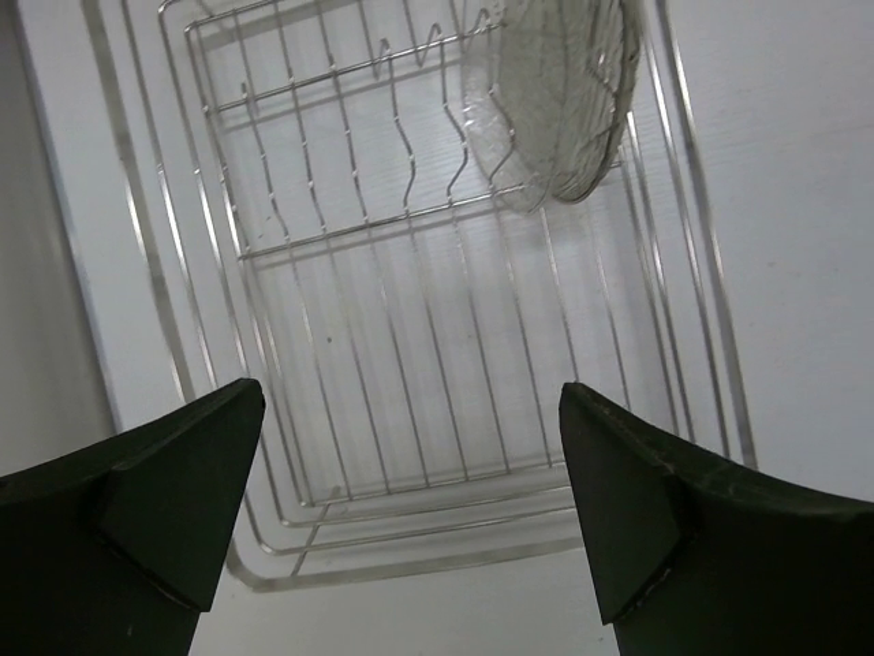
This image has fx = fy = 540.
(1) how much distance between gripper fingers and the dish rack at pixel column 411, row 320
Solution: 25.6cm
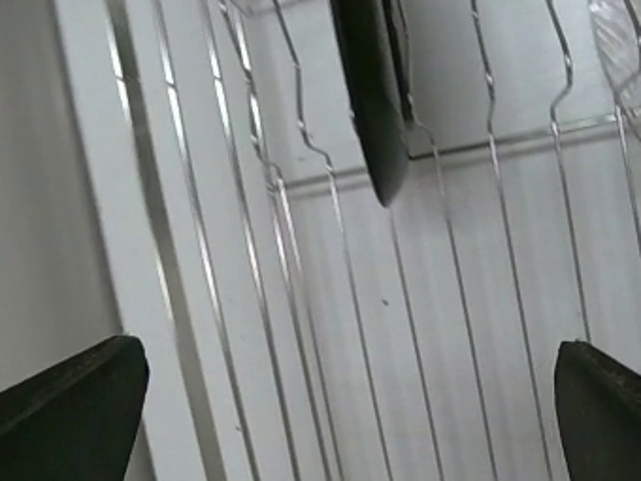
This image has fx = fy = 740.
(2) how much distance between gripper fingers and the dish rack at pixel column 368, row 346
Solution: 28.5cm
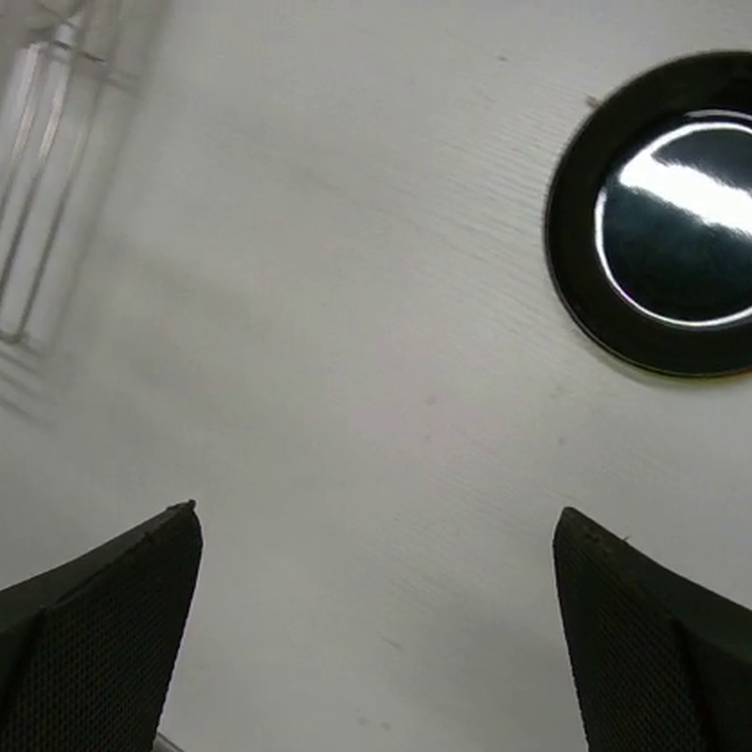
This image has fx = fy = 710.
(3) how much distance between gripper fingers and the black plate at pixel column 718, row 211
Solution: 27.5cm
